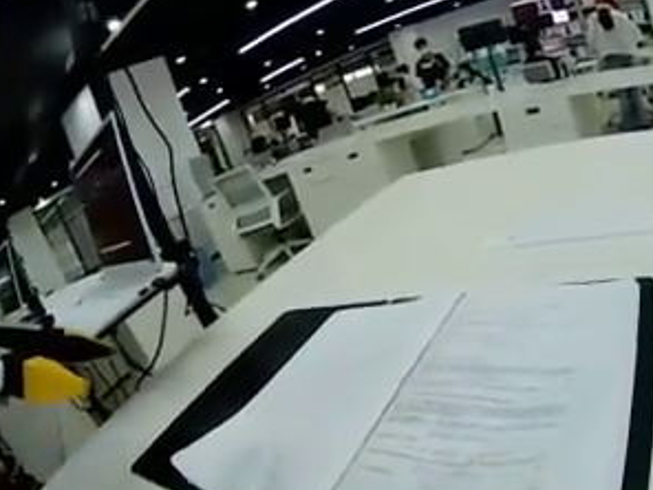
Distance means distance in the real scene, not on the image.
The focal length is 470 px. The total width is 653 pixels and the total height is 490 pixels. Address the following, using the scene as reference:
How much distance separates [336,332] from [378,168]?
2.327m

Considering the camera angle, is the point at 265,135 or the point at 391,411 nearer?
the point at 391,411

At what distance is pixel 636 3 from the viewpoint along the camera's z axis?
520.1 cm

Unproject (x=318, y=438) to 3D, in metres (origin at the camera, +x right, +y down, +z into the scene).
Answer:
(-0.010, 0.154, 0.354)

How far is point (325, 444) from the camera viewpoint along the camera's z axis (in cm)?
34.2

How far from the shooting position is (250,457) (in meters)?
0.369

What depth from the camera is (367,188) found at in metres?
2.850

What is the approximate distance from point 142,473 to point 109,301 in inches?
12.87

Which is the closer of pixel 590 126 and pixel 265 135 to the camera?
pixel 590 126

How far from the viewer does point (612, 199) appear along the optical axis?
575 millimetres

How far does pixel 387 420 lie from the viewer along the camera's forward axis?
337 millimetres

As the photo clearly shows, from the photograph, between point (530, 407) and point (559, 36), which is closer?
point (530, 407)

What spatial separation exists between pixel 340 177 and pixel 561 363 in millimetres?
2679

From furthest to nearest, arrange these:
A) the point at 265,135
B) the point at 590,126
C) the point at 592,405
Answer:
the point at 265,135, the point at 590,126, the point at 592,405

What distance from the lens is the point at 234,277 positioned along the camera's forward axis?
4.050 metres

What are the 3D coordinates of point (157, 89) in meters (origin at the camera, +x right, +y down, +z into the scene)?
(-1.933, -1.769, 4.817)

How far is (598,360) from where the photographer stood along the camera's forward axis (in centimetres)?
28.8

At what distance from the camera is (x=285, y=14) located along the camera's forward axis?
17.334ft

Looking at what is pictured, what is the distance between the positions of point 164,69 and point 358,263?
16.654 feet

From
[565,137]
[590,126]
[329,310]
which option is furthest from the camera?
[590,126]

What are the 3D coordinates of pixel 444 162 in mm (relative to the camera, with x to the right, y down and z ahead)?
(914, -674, 3593)

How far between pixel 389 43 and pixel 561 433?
6417 mm

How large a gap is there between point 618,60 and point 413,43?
2.879m
